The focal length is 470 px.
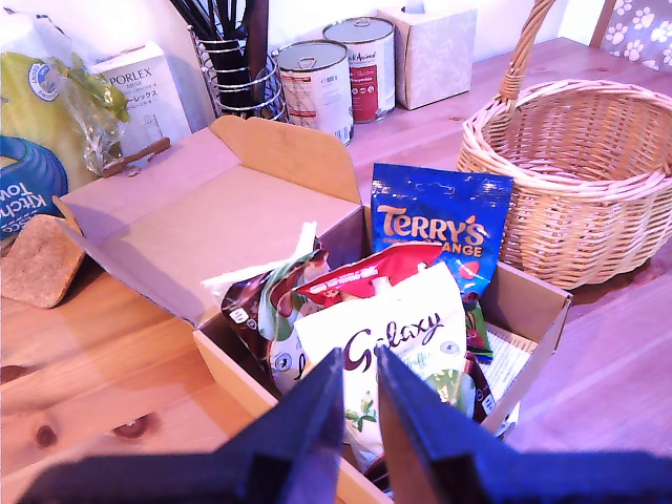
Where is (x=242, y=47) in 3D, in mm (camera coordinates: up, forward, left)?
(276, 626, 133)

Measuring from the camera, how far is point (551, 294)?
1.127ft

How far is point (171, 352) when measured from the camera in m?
0.465

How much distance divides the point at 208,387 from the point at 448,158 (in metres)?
0.408

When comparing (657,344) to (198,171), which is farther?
(198,171)

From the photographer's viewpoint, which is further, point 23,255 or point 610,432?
point 23,255

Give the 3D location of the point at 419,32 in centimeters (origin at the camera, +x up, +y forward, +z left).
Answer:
(30.7, 64.9, -10.4)

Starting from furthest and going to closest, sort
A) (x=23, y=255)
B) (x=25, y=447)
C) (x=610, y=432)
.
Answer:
1. (x=23, y=255)
2. (x=25, y=447)
3. (x=610, y=432)

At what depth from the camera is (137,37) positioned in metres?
0.592

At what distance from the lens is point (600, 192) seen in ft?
1.125

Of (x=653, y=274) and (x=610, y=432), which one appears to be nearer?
(x=610, y=432)

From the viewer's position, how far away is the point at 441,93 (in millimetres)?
723

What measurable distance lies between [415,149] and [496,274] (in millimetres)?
325

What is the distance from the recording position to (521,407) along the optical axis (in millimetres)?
352

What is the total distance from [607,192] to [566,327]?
117mm

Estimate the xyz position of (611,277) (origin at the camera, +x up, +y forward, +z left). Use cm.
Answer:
(-1.8, 42.3, -23.8)

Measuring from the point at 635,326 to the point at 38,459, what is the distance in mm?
508

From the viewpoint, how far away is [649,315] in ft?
1.272

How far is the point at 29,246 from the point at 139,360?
19.9cm

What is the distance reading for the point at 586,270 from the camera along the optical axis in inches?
15.55

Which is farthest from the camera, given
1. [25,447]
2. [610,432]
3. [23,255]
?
[23,255]

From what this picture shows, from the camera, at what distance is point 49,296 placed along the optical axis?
52.7 centimetres

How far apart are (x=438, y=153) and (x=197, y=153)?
30.9 centimetres
